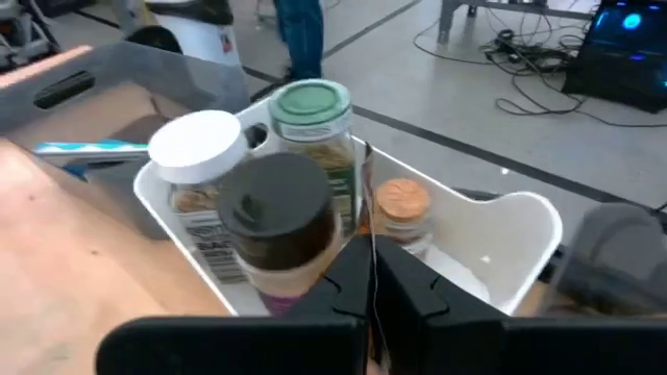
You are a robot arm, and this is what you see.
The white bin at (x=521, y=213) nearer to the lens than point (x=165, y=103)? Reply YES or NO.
YES
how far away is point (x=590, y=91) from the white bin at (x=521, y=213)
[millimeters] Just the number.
2208
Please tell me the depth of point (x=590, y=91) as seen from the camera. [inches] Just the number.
72.6
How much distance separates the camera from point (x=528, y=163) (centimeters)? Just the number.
152.1
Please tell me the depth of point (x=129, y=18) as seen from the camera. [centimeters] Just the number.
209.3
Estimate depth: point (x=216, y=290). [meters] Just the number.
0.137
